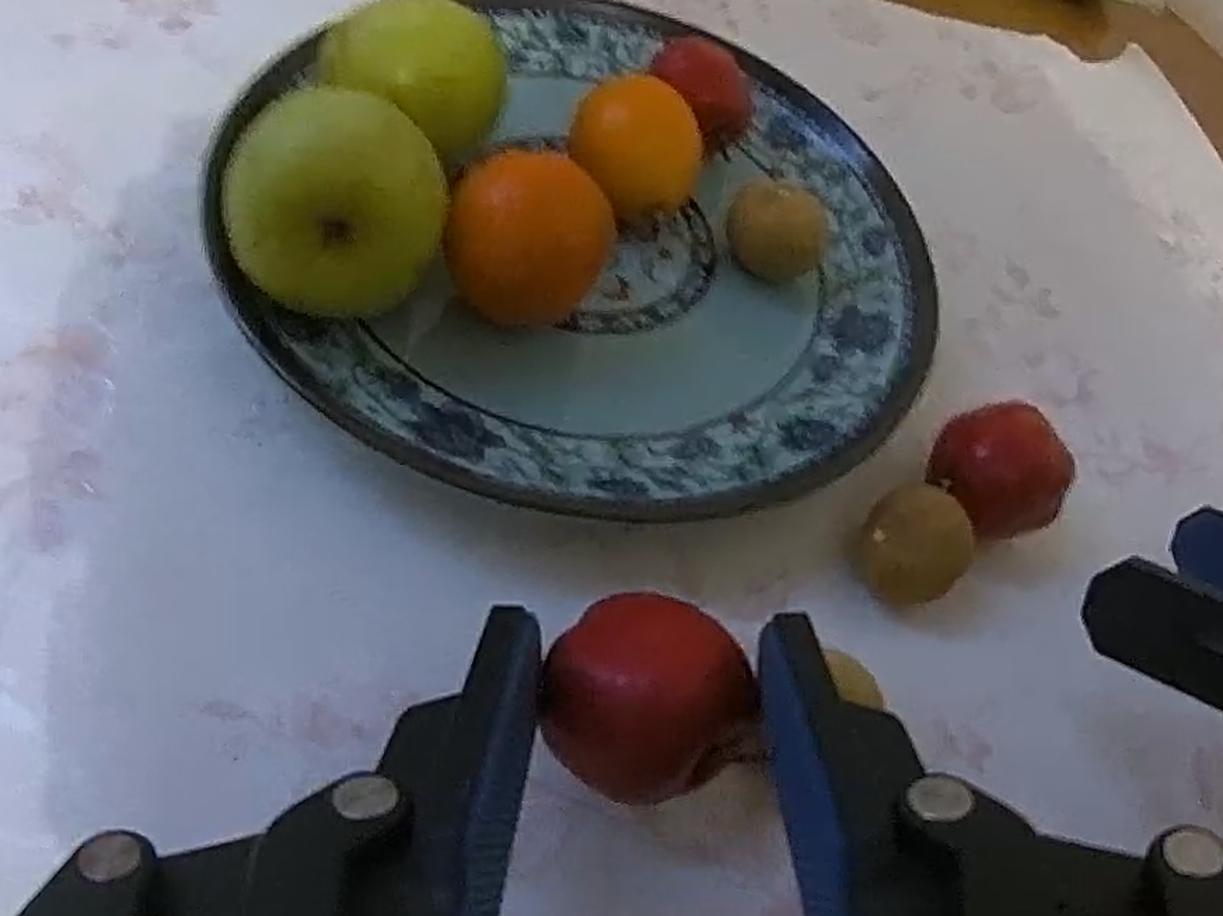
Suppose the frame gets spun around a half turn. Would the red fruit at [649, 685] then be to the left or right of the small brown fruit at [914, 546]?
right
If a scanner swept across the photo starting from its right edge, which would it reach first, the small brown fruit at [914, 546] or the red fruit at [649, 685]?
the small brown fruit
